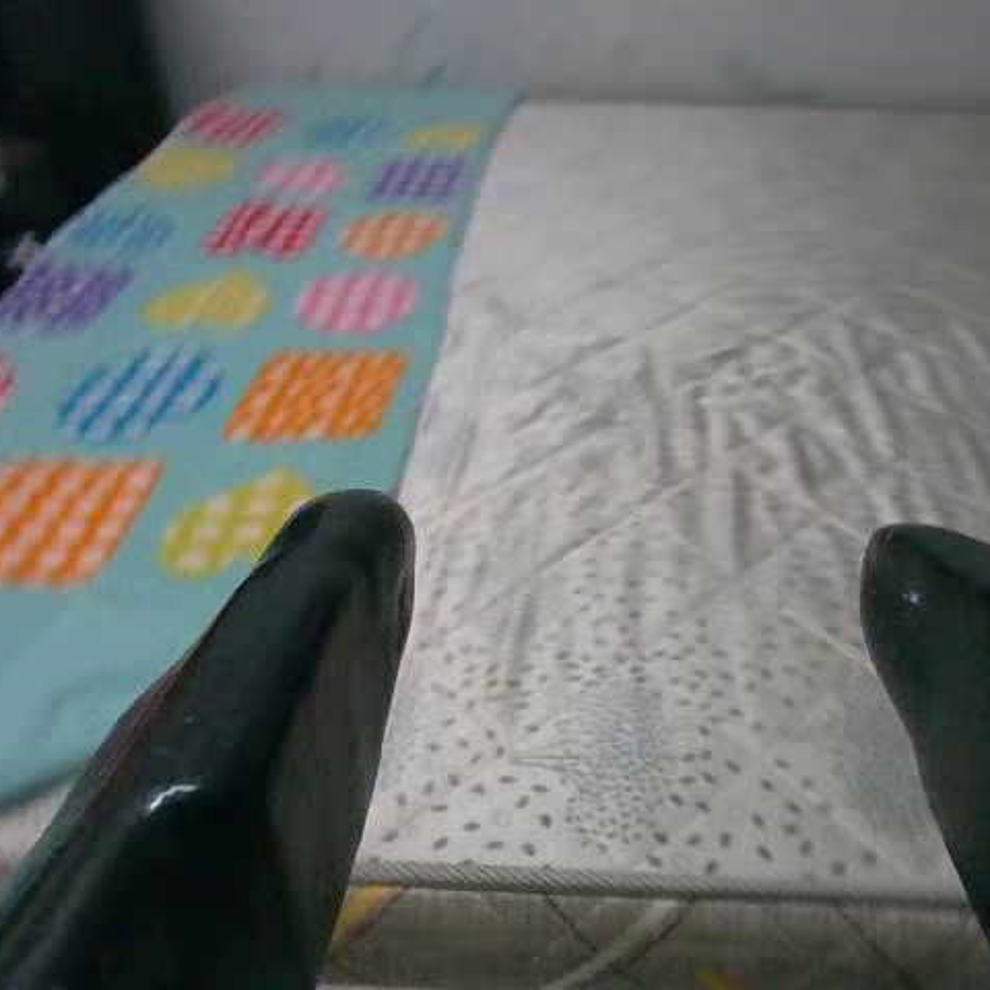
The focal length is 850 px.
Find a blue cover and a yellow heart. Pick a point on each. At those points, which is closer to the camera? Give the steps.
Blue cover: pixel (211, 355), depth ≈ 79.6 cm
Yellow heart: pixel (229, 300), depth ≈ 87.8 cm
Depths: 79.6 < 87.8
Closer to the camera: blue cover
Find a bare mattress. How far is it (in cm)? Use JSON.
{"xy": [751, 339], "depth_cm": 82.9}
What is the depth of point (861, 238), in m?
1.012
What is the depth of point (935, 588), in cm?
8.6
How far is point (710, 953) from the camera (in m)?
0.420
